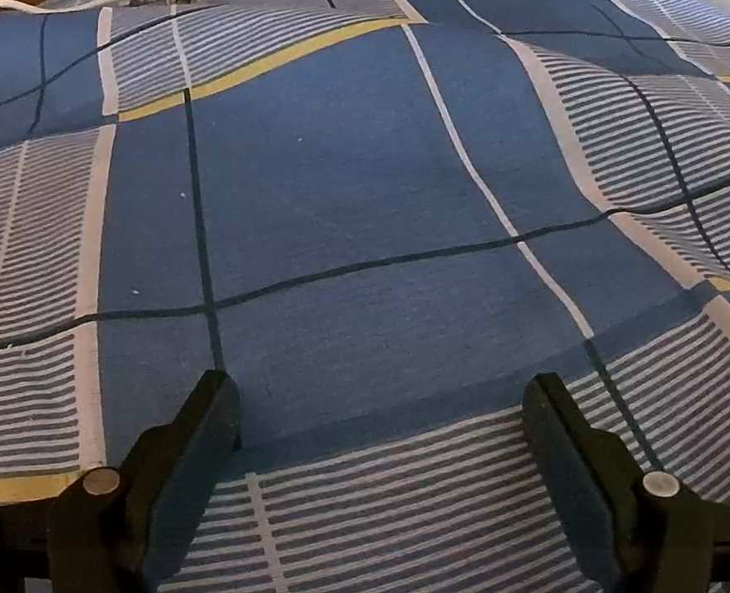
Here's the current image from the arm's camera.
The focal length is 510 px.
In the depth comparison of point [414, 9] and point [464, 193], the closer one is point [464, 193].
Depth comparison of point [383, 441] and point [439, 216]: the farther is point [439, 216].
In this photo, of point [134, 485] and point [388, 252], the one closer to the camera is point [134, 485].
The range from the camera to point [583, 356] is 130 mm.
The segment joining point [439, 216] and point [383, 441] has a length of 77 mm.
